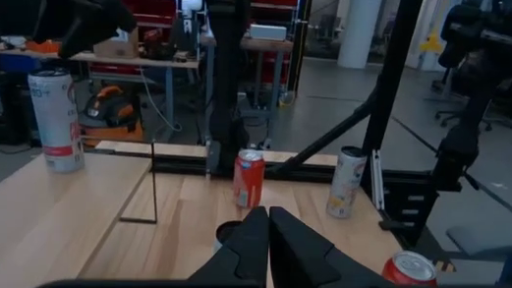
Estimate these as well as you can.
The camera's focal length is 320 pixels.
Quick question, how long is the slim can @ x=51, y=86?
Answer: approximately 158 mm
